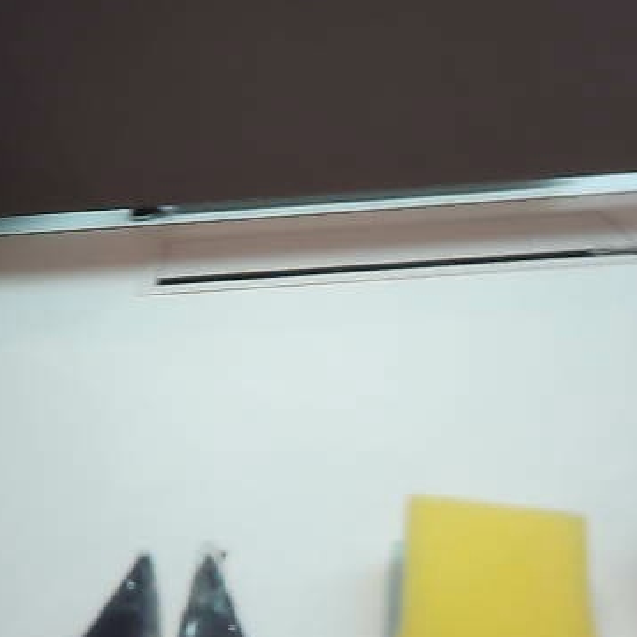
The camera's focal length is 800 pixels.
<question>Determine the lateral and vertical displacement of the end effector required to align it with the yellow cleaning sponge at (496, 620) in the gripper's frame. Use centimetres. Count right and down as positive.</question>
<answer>[8.8, 15.5]</answer>
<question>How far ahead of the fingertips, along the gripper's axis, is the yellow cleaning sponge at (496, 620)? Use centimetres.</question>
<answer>11.6</answer>
